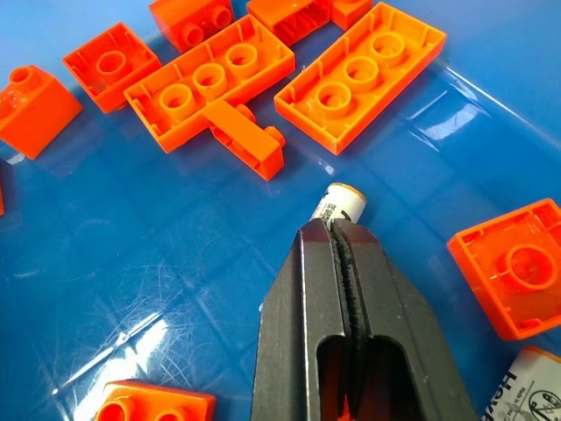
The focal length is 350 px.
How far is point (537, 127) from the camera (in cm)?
13.1
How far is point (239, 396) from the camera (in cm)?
10.6
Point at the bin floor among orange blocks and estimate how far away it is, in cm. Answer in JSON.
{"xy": [208, 81], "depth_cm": 14.3}
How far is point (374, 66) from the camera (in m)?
0.13
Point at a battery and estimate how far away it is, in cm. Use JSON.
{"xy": [339, 204], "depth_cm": 11.9}
